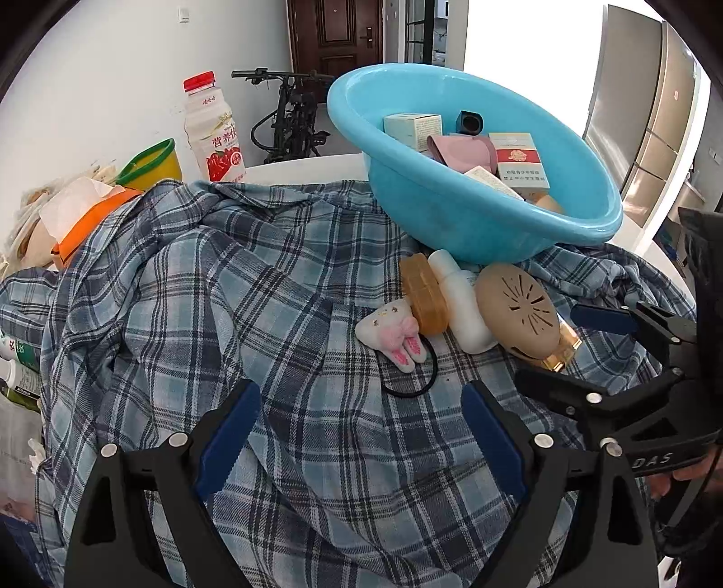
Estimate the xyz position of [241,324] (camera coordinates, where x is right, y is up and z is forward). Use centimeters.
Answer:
(-8.5, -1.4, 18.4)

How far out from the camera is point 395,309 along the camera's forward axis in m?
0.20

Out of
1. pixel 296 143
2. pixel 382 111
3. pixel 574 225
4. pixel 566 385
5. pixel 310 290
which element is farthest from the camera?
pixel 296 143

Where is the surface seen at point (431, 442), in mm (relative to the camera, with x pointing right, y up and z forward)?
(46, -89, 161)

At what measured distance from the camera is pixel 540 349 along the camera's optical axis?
153 mm

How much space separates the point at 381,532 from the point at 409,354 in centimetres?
12.7

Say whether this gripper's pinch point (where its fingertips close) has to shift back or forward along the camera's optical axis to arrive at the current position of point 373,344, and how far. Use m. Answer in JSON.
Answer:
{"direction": "forward", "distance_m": 0.063}

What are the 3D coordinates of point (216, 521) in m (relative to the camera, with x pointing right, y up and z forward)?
(-0.088, -0.132, 0.113)

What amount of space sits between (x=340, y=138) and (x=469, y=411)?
276.2 cm

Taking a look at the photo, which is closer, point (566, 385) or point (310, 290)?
point (566, 385)

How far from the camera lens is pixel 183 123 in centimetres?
76.0

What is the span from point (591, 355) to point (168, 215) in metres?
0.42

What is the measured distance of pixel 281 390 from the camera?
0.18 metres

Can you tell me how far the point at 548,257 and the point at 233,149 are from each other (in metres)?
0.40

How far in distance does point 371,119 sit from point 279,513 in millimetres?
362

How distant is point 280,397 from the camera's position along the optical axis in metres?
0.17

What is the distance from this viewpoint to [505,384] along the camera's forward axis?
187 millimetres

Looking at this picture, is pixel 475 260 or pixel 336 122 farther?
pixel 475 260

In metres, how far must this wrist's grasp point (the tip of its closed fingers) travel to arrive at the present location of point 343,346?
0.06

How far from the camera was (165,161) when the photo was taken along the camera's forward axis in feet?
1.03

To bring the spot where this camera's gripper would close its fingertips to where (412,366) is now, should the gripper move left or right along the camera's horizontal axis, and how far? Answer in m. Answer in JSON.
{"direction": "right", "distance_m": 0.037}

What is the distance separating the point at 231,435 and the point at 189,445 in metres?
0.02

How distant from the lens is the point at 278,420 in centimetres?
17.0

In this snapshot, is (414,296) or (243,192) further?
(243,192)

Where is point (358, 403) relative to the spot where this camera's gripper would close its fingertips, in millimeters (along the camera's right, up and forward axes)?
(-2, -31, 48)

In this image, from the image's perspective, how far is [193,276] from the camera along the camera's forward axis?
0.584ft

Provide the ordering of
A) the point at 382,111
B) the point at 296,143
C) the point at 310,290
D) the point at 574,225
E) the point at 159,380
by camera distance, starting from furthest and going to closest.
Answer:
the point at 296,143
the point at 382,111
the point at 310,290
the point at 159,380
the point at 574,225
